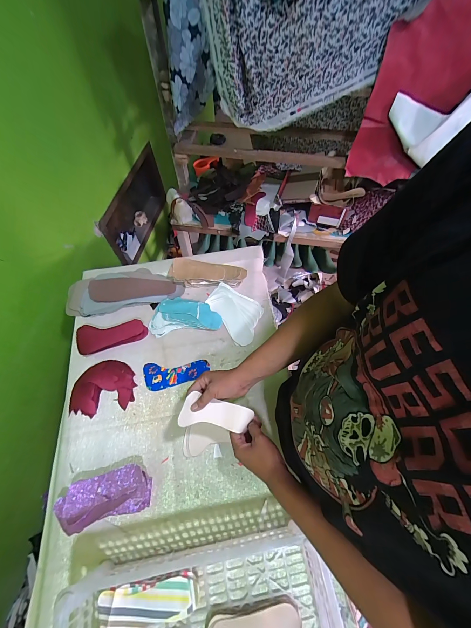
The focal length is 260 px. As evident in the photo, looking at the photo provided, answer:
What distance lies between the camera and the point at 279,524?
1.861 feet

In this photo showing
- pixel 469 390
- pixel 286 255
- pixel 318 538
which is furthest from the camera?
pixel 286 255

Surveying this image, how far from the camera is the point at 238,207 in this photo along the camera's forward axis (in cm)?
109.2

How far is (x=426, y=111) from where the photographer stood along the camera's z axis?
74.9 centimetres

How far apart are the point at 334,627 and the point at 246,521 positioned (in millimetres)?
212

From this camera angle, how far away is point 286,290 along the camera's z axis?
5.277 ft

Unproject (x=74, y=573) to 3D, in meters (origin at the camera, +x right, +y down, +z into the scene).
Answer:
(-0.320, 0.516, 0.527)

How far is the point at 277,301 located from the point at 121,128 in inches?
45.63

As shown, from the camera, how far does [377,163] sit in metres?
0.87

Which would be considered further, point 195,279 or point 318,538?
point 195,279

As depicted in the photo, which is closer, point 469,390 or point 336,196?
point 469,390

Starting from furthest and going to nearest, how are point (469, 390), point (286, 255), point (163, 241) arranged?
point (163, 241) > point (286, 255) > point (469, 390)

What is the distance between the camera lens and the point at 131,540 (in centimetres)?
56.1

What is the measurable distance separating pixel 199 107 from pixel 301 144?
1.643 feet

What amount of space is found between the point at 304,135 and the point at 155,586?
57.21 inches

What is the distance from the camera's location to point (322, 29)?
2.113 ft

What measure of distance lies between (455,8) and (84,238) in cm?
128.1

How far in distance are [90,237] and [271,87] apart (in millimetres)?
869

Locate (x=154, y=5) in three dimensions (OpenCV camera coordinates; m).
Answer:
(-0.212, -0.811, 0.696)

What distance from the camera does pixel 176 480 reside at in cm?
60.9

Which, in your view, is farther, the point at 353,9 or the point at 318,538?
the point at 353,9

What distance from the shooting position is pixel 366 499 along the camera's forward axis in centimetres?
27.2

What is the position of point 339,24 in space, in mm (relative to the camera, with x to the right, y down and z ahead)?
(251, -699, 638)
